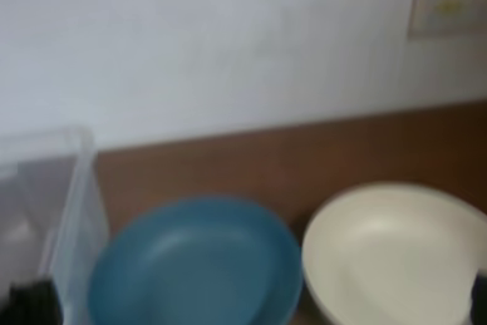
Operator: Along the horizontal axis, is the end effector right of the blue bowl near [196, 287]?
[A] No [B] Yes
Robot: [B]
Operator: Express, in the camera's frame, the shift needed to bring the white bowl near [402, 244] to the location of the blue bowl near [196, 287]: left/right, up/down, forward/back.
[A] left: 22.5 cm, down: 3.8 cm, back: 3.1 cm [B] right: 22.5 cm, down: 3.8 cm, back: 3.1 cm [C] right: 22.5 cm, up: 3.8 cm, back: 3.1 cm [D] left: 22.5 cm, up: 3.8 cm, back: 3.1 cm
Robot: [A]
